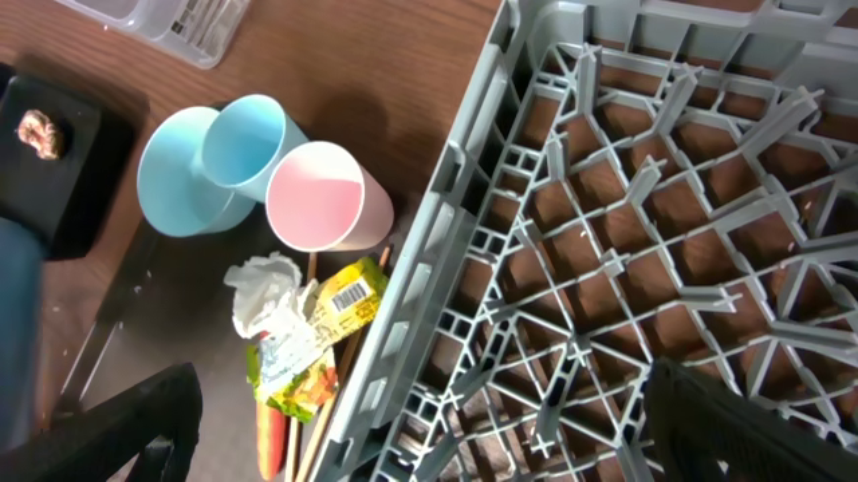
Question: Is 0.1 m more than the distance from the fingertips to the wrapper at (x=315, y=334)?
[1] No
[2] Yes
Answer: [1] No

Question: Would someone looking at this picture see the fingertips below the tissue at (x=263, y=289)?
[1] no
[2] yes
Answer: [2] yes

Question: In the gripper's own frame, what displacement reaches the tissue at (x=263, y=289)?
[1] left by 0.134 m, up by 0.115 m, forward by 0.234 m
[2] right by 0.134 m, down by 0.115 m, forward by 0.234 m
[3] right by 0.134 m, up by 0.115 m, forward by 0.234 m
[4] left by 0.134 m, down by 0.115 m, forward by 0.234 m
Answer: [4] left by 0.134 m, down by 0.115 m, forward by 0.234 m

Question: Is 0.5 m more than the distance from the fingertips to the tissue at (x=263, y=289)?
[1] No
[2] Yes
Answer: [2] Yes

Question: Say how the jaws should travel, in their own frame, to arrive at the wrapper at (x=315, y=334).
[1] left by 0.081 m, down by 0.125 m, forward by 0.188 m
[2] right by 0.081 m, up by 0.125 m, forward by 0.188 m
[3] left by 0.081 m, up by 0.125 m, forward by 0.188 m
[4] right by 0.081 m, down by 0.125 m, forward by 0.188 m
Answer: [1] left by 0.081 m, down by 0.125 m, forward by 0.188 m

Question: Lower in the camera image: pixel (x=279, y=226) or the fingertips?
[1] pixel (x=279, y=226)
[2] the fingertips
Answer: [2] the fingertips

